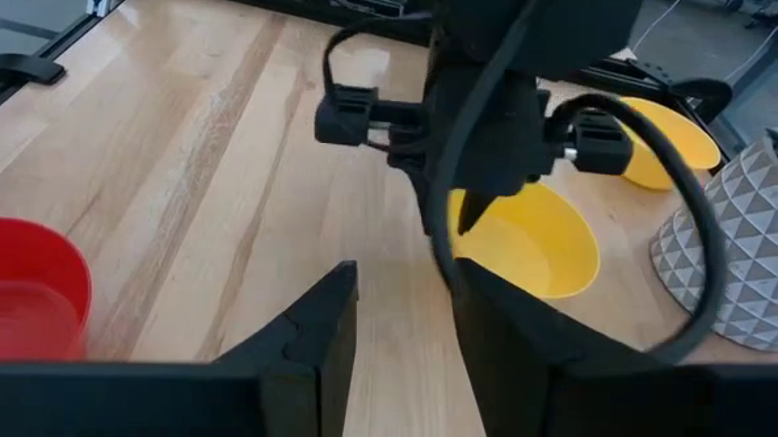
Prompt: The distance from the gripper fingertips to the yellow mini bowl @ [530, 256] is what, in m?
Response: 0.264 m

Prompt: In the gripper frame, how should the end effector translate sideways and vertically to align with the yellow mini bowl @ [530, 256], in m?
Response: 0.126 m right / 0.104 m down

